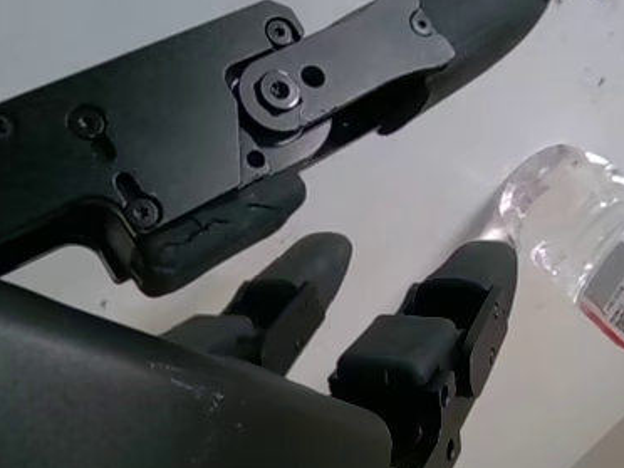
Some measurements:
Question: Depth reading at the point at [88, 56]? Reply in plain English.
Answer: Estimated at 195mm.

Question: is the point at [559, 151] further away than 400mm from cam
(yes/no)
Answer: No

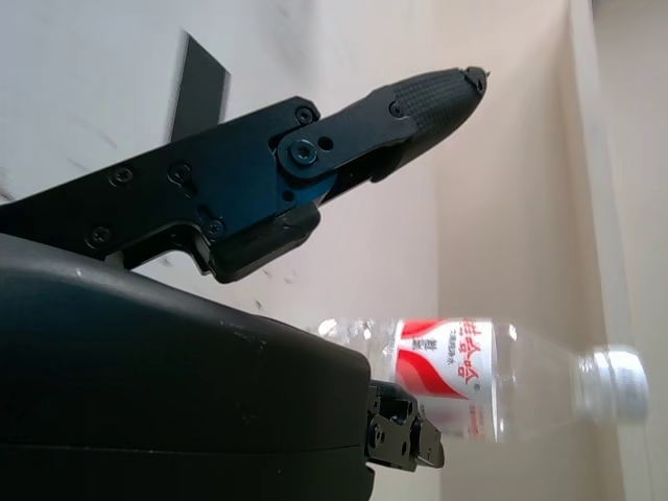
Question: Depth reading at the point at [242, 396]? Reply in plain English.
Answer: Estimated at 63mm.

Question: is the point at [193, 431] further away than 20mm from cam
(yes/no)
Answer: Yes

